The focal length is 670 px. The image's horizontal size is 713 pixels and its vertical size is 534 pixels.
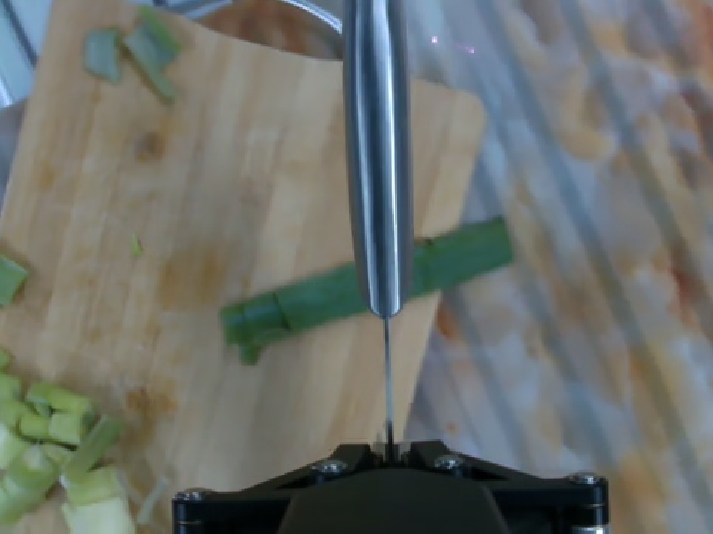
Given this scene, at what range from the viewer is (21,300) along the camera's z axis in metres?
0.372

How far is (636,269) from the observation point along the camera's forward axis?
1.152 ft

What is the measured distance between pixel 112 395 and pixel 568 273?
25.3 cm

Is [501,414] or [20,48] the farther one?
[20,48]

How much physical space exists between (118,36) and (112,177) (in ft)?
0.240

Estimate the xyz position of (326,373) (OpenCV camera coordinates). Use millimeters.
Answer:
(-16, 56, 354)

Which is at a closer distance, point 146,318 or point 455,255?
point 455,255

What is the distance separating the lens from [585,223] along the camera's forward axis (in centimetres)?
35.4

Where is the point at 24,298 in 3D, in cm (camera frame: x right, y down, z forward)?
(-17.7, 1.7, 37.1)

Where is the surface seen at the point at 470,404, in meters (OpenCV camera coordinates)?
(0.062, 0.075, 0.362)

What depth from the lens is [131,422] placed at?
1.199ft

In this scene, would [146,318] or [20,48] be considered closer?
[146,318]

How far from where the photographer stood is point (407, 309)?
0.350 meters

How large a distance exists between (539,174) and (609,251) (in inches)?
2.19

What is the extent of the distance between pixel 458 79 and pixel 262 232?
0.436ft

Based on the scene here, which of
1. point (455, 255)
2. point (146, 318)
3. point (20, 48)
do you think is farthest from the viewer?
point (20, 48)

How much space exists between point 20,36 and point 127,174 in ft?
0.349

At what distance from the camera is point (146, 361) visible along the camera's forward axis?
364 millimetres

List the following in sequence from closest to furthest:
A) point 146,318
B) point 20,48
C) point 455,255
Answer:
point 455,255 → point 146,318 → point 20,48

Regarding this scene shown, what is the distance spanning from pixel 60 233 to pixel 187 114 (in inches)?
3.67

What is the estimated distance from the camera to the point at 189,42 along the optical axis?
0.357 meters

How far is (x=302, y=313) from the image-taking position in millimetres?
350

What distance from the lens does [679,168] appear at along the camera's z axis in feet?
1.141
